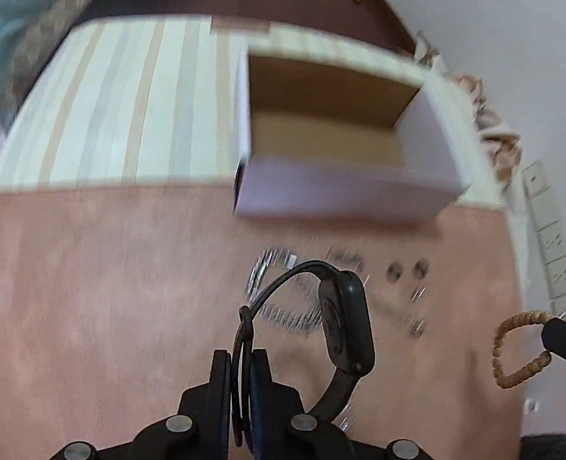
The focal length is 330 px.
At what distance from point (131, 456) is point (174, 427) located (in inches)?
0.56

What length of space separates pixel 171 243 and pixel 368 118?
0.262 metres

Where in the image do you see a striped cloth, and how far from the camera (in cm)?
[128, 112], 29.3 cm

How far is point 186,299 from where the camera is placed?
0.235 m

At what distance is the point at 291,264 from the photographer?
10.52 inches

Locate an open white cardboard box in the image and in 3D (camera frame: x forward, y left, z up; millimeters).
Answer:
(342, 151), at (328, -62, 81)

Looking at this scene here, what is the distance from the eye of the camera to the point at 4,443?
14.5 cm

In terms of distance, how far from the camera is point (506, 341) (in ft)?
0.980

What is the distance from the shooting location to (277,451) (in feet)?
0.209

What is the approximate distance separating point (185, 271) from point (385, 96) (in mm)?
278

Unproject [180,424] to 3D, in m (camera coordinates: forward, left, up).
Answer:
(0.066, 0.024, -0.046)

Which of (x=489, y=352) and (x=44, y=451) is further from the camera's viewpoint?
(x=489, y=352)

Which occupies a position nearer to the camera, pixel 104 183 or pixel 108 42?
pixel 104 183

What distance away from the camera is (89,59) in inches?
12.44

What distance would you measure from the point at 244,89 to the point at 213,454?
24.0 centimetres

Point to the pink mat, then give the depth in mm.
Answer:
[84,311], 211 mm

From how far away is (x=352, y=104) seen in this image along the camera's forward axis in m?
0.343

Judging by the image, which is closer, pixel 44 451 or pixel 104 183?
pixel 44 451

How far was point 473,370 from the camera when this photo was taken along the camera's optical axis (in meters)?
0.273

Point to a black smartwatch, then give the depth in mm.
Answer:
[344,322], 107 mm

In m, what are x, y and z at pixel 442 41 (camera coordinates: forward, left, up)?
(1.016, -0.640, 0.744)
